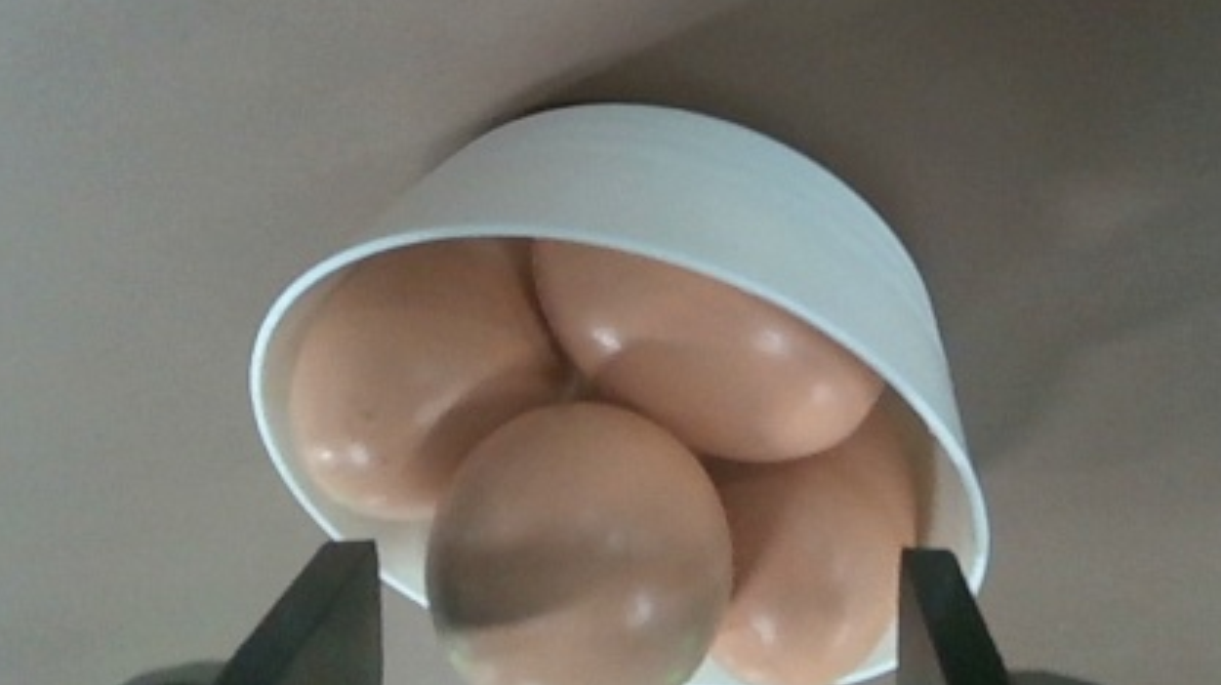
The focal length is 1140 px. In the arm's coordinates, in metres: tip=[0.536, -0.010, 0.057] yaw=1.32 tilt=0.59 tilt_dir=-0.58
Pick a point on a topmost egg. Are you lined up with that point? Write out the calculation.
Topmost egg: at (581, 560)
Where the gripper would land: (647, 595)
Gap right in the picture ≈ -0.005 m
Gap up in the picture ≈ 0.020 m
Picture right, in the arm's axes = (cos(yaw), sin(yaw)) = (cos(1.32), sin(1.32)) = (0.248, 0.969)
Picture up, in the arm's axes = (-sin(yaw), cos(yaw)) = (-0.969, 0.248)
Move = gap right × picture right + gap up × picture up = -0.005 × (0.248, 0.969) + 0.020 × (-0.969, 0.248) = (-0.021, 0.000) m
Goal = tip + move = (0.536, -0.010) + (-0.021, 0.000) = (0.515, -0.010) m
Distance to move = √((-0.021)² + 0.000²) = 0.021 m
Lined up (within 0.02 m)? 0.021 ≥ 0.02, so no
